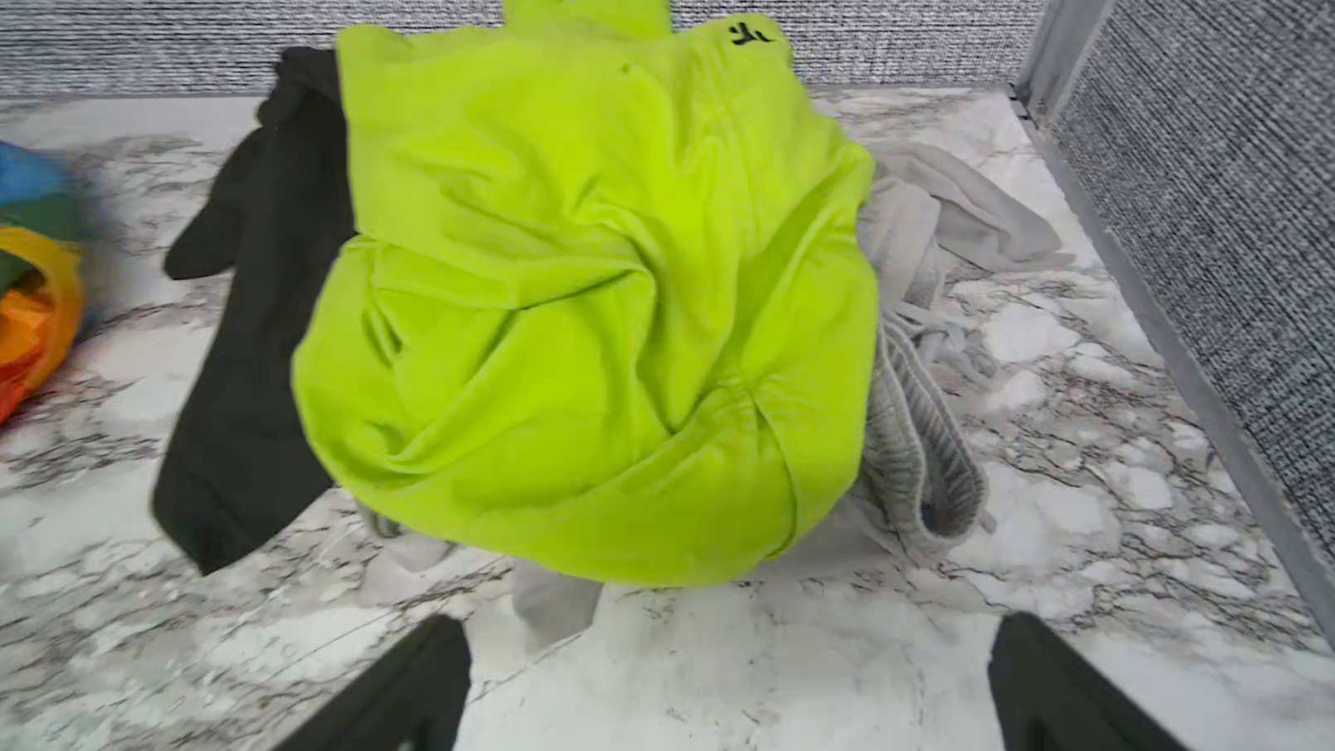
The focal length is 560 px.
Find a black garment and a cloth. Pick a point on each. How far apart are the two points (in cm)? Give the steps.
Black garment: at (239, 470), depth ≈ 26.8 cm
Cloth: at (581, 366), depth ≈ 21.6 cm
Offset across the image ≈ 18.6 cm
Depth offset = 26.8 − 21.6 = 5.2 cm
Straight-line distance = √(offset across the image² + depth offset²) = √(18.6² + 5.2²) = 19.3 cm
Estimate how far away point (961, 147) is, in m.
0.449
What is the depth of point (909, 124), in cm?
46.6
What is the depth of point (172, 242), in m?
0.351
